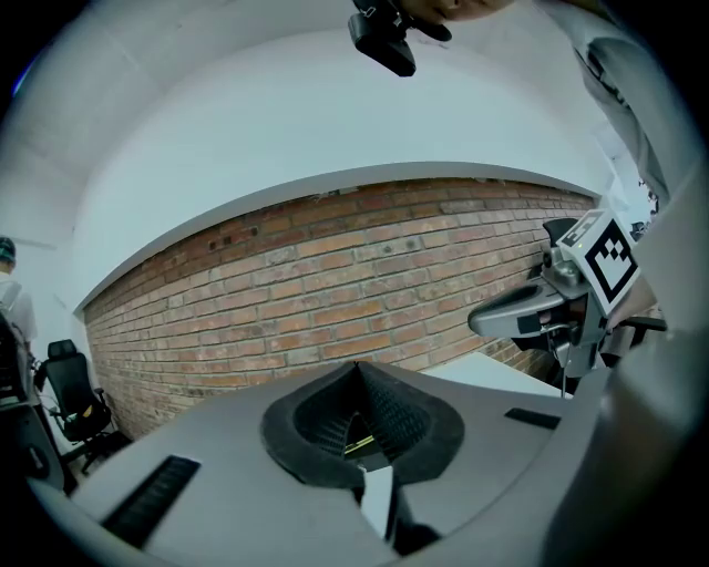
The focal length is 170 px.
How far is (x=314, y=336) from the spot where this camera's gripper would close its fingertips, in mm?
468

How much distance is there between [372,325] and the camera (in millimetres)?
547

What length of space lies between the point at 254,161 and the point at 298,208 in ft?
0.723

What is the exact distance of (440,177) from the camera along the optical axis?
590mm

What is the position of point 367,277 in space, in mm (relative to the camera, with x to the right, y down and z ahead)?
(43, -20, 556)

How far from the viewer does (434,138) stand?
1.430ft

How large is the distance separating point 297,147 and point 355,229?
32.8cm

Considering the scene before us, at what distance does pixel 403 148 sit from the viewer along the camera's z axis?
1.412 ft

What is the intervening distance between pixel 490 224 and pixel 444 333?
20.27 inches

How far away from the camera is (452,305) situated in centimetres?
56.2

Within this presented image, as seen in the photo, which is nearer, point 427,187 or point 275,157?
point 275,157

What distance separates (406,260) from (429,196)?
28.7 cm

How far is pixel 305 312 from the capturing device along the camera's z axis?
0.544m

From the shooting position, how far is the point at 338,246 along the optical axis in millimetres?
558

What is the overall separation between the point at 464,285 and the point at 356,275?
413mm

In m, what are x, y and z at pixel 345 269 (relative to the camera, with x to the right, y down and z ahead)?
(-0.031, -0.046, 0.554)

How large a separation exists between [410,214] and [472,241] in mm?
280

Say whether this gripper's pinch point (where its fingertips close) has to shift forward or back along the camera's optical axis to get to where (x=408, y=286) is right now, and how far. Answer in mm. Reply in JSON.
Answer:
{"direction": "forward", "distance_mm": 449}

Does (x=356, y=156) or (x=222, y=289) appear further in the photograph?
(x=222, y=289)

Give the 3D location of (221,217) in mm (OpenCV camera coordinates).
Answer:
(-466, -231, 474)

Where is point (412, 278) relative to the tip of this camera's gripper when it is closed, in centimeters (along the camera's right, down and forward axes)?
(19.3, -7.1, 45.1)

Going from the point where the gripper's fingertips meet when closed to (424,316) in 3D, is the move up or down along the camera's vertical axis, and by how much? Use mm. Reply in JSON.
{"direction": "down", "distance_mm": 61}

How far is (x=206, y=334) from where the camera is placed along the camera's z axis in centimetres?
52.6

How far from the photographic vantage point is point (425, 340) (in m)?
0.550
